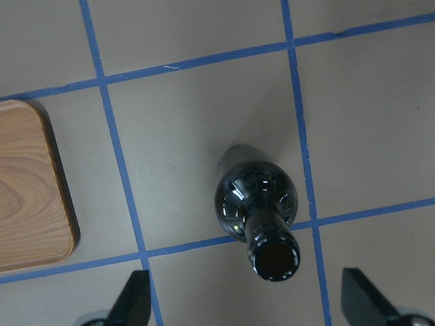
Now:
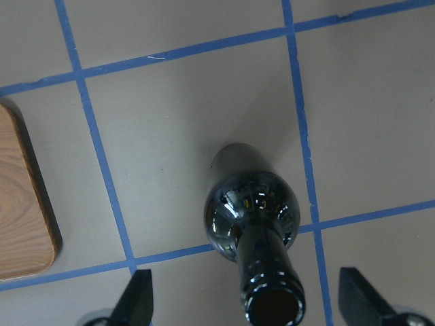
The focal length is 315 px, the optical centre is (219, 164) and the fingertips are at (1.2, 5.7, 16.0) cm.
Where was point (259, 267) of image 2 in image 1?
[261, 230]
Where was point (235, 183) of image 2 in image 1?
[241, 173]
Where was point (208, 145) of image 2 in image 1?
[216, 146]
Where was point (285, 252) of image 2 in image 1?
[286, 224]
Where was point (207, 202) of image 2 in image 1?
[217, 191]
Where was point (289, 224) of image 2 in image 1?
[288, 209]
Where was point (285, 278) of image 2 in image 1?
[283, 235]
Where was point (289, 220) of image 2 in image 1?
[288, 206]
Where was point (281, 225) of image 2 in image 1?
[281, 207]
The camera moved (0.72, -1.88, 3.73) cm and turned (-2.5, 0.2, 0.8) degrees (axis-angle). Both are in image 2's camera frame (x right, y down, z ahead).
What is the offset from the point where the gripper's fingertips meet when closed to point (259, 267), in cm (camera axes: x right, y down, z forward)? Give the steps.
In image 1: (261, 230)
Lens distortion: small
Without the rotation = (261, 230) rotated by (2.5, -0.2, -0.8) degrees = (260, 215)
Disparity in y = 215 - 267 = -52 px
Pixels from centre = 215 - 164 = 51 px
Depth = (focal length * move down - pixels from centre * move ahead) / disparity = (315 * (-1.88) - 51 * 3.73) / (-52) = (-592.2 - 190.23) / (-52) = -782.43 / (-52) = 15.0 cm
Right of the camera = (x - centre x) * depth / focal length = (259 - 219) * 15.0 / 315 = 1.9 cm
Down from the camera = (y - centre y) * depth / focal length = (267 - 164) * 15.0 / 315 = 4.9 cm
From the fingertips = (right, down, depth) - fingertips = (1.9, 4.9, 15.0) - (1.2, 5.7, 16.0) = (0.7, -0.8, -1.0) cm
If I closed now, would that point be between the fingertips? yes
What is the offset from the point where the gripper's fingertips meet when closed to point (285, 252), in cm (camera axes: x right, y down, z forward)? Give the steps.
In image 1: (286, 224)
Lens distortion: small
Without the rotation = (286, 224) rotated by (2.5, -0.2, -0.8) degrees = (285, 209)
Disparity in y = 209 - 252 = -43 px
Pixels from centre = 209 - 164 = 45 px
Depth = (focal length * move down - pixels from centre * move ahead) / disparity = (315 * (-1.88) - 45 * 3.73) / (-43) = (-592.2 - 167.85) / (-43) = -760.05 / (-43) = 17.7 cm
Right of the camera = (x - centre x) * depth / focal length = (285 - 219) * 17.7 / 315 = 3.7 cm
Down from the camera = (y - centre y) * depth / focal length = (252 - 164) * 17.7 / 315 = 4.9 cm
From the fingertips = (right, down, depth) - fingertips = (3.7, 4.9, 17.7) - (1.2, 5.7, 16.0) = (2.5, -0.8, 1.7) cm
If I closed now, would that point be between the fingertips? no
